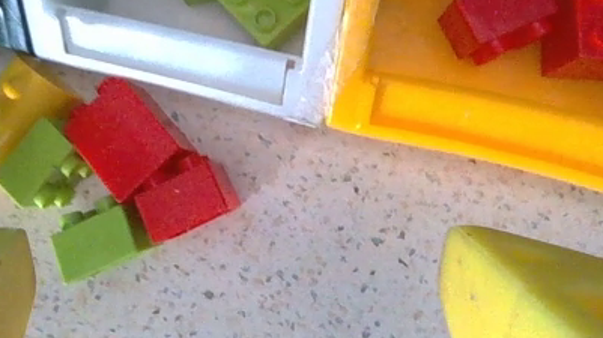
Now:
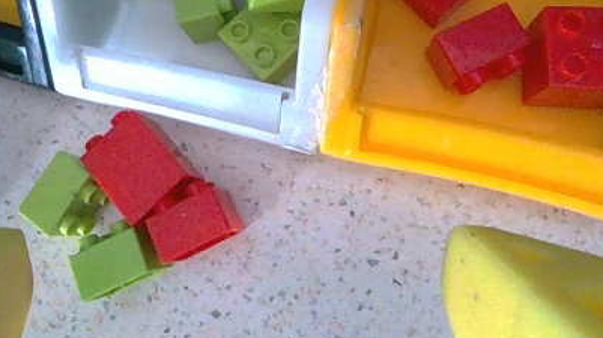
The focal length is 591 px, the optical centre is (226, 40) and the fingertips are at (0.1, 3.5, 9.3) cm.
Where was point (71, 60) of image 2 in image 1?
[52, 22]
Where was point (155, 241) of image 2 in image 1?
[145, 219]
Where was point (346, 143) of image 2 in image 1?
[356, 116]
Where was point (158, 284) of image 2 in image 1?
[147, 263]
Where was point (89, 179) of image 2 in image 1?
[72, 151]
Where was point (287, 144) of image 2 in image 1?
[291, 117]
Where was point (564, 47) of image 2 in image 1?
[597, 15]
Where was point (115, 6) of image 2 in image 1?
out of view
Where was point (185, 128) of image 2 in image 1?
[177, 97]
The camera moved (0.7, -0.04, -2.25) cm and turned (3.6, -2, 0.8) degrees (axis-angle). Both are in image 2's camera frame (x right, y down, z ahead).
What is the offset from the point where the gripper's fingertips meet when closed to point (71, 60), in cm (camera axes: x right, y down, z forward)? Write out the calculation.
Same point in image 1: (52, 22)
Lens distortion: small
With the camera's turn undone = (52, 22) rotated by (-3.6, 2, -0.8) degrees = (74, 61)
Disparity in x = 74 - 71 = 3 px, too small to triangulate
Depth by eye ≈ 25.4 cm
Right of the camera = (x - centre x) × depth / focal length = (71 - 226) × 25.4 / 591 = -6.7 cm
Down from the camera = (y - centre y) × depth / focal length = (60 - 40) × 25.4 / 591 = 0.9 cm
Offset = (right, down, depth) - fingertips = (-6.7, 0.9, 25.4) - (0.1, 3.5, 9.3) = (-6.8, -2.6, 16.1) cm
Between the fingers? no
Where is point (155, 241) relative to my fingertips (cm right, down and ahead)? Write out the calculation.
Same point in image 1: (145, 219)
Lens distortion: small
With the camera's turn undone = (145, 219) rotated by (-3.6, 2, -0.8) degrees = (167, 261)
Disparity in y = 261 - 241 = 20 px
Pixels from centre = 261 - 40 = 221 px
Depth = (focal length × move down - pixels from centre × move ahead) / disparity = (591 × (-0.04) - 221 × (-2.25)) / 20 = (-23.64 - (-497.25)) / 20 = 473.61 / 20 = 23.7 cm
Right of the camera = (x - centre x) × depth / focal length = (155 - 226) × 23.7 / 591 = -2.8 cm
Down from the camera = (y - centre y) × depth / focal length = (241 - 40) × 23.7 / 591 = 8.1 cm
Offset = (right, down, depth) - fingertips = (-2.8, 8.1, 23.7) - (0.1, 3.5, 9.3) = (-2.9, 4.6, 14.4) cm
Between the fingers? no
